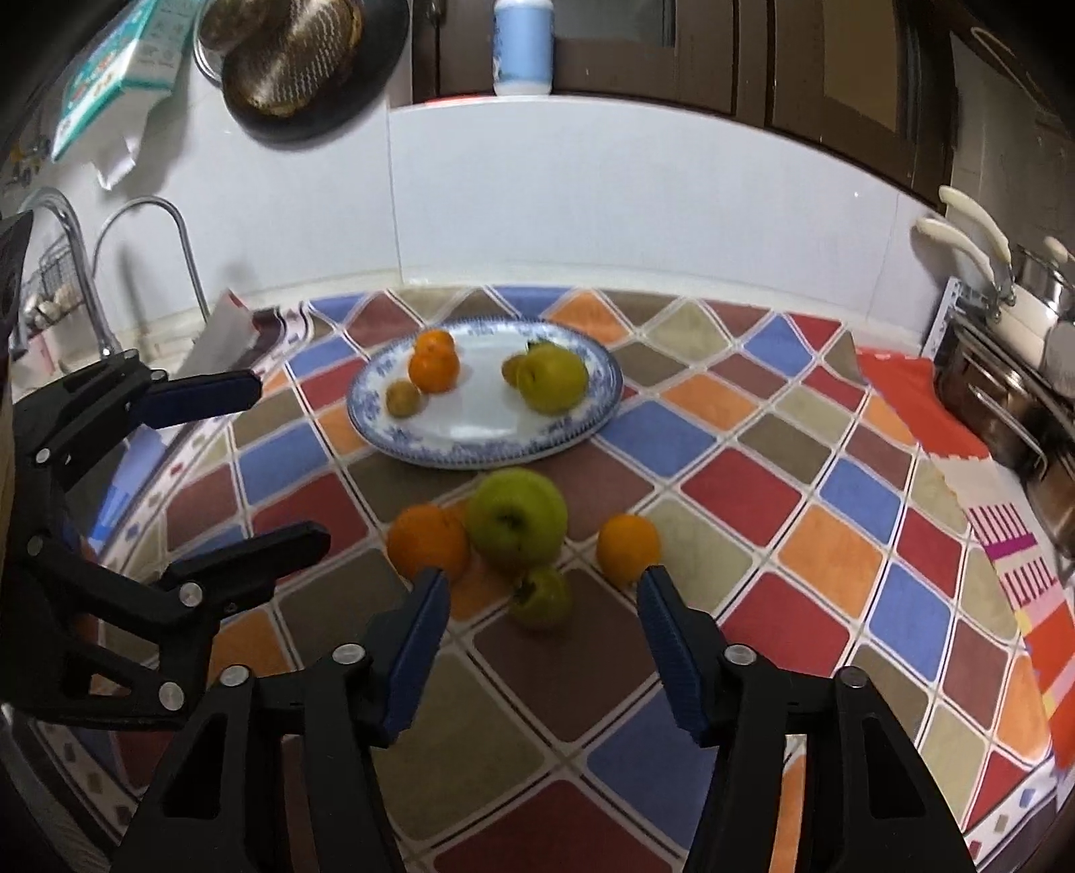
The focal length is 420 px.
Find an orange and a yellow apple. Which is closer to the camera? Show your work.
Orange: pixel (428, 541), depth ≈ 18.1 cm
Yellow apple: pixel (554, 377), depth ≈ 27.7 cm
Compare the depths: 18.1 < 27.7
Answer: orange
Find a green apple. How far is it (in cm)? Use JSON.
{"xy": [517, 517], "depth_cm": 18.4}
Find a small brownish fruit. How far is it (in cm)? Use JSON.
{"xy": [403, 397], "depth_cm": 28.8}
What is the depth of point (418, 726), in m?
0.15
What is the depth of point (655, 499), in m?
0.25
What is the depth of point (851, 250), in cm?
35.1
